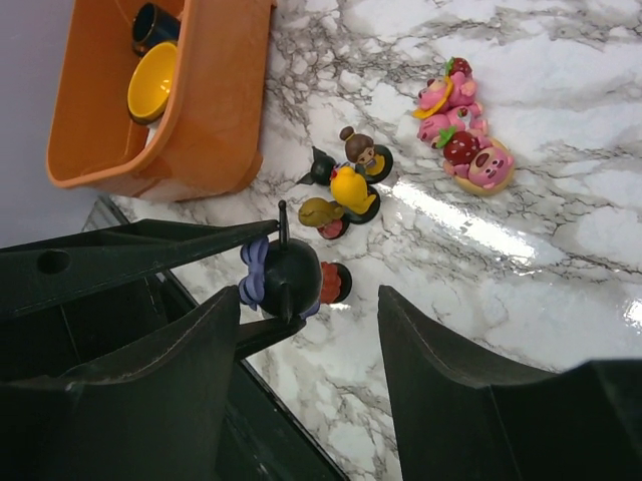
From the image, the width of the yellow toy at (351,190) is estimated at 0.04 m.
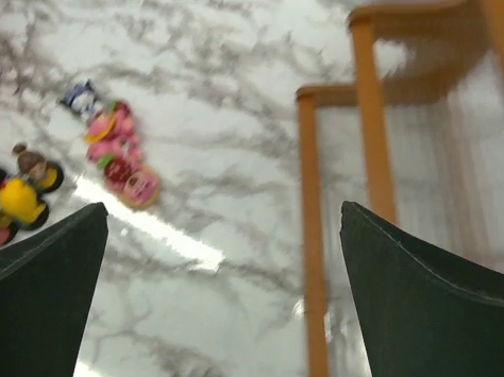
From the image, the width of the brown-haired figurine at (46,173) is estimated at 0.03 m.
